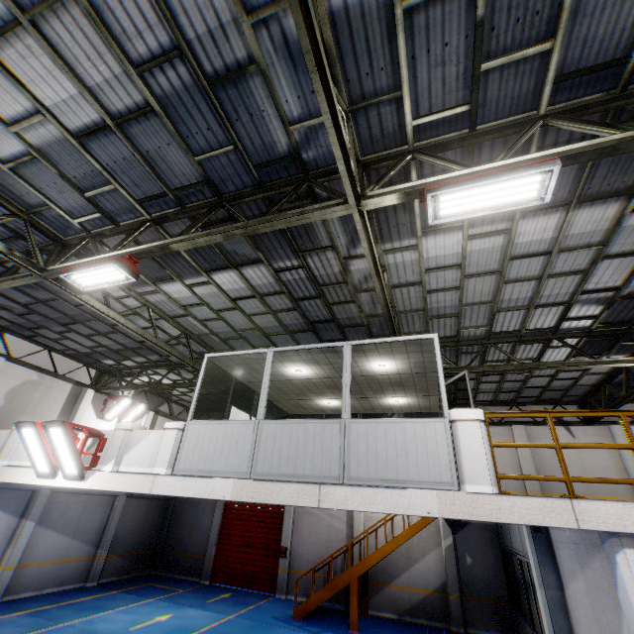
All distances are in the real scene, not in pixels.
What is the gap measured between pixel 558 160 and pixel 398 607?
17.6 meters

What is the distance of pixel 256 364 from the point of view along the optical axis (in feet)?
29.1

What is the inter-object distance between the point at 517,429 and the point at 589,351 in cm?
622

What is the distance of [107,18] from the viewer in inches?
167

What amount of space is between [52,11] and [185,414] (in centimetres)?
2126

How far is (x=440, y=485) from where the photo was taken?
543 centimetres

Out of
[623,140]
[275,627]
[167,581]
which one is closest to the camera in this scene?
[623,140]

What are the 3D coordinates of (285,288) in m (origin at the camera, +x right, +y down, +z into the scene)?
(-0.90, -0.81, 9.12)

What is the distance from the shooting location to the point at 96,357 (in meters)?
15.1

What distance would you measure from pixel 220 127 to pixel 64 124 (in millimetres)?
2761

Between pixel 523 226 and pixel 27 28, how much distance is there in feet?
29.2

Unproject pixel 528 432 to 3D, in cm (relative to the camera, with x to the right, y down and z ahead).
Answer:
(1036, 565, 1553)

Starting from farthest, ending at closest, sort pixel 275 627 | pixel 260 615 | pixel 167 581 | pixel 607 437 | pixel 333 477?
pixel 167 581, pixel 607 437, pixel 260 615, pixel 275 627, pixel 333 477

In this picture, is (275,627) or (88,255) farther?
(275,627)

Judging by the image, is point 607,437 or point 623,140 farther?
point 607,437

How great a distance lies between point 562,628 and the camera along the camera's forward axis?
6680 millimetres

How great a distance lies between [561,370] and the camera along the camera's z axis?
12531mm

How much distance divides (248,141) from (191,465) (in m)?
6.81

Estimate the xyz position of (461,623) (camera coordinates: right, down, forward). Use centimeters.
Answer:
(584, 1241, 1284)

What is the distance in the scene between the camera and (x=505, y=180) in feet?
14.0

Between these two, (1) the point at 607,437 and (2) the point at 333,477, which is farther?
(1) the point at 607,437

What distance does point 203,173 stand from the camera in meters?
6.08

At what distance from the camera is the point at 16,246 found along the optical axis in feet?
27.7
